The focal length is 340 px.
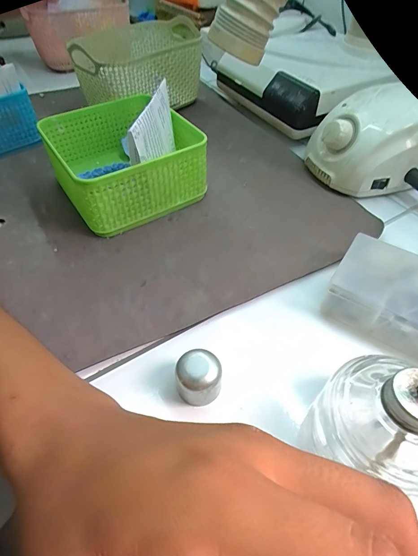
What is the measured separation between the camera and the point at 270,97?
16.85 inches

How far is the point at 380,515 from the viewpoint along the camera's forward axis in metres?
0.098

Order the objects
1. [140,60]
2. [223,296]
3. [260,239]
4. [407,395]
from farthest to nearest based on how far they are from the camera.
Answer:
[140,60]
[260,239]
[223,296]
[407,395]

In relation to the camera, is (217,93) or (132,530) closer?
(132,530)

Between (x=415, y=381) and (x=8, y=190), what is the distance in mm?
406

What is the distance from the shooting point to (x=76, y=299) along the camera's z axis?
0.273 meters

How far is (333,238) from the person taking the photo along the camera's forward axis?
1.045 ft

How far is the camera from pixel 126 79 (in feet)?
1.322

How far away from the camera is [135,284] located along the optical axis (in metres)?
0.284

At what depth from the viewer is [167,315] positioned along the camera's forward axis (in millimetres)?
265

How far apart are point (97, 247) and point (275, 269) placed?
16.4 centimetres

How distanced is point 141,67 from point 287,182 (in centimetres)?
22.4

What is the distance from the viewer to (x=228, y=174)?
1.261 ft

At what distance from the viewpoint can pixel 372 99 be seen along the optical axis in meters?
0.346

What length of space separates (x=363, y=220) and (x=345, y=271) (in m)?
0.108

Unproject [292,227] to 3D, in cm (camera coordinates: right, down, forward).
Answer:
(8.1, -4.9, 32.9)

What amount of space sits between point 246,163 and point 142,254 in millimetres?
185

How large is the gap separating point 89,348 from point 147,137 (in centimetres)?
18.3

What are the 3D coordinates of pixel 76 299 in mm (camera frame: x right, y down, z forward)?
(-106, 17, 273)

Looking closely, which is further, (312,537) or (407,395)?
(407,395)

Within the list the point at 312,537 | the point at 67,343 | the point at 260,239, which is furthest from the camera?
the point at 260,239

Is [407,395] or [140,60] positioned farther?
[140,60]

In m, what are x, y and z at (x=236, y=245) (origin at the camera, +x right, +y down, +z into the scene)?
(0.026, -0.031, 0.315)
